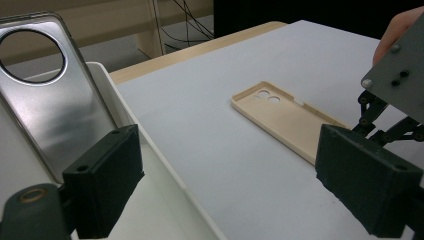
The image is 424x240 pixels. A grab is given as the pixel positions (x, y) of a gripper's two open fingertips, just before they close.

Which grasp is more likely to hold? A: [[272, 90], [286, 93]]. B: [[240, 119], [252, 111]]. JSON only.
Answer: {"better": "B", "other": "too_narrow"}

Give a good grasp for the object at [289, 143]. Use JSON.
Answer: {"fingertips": [[246, 131], [266, 114]]}

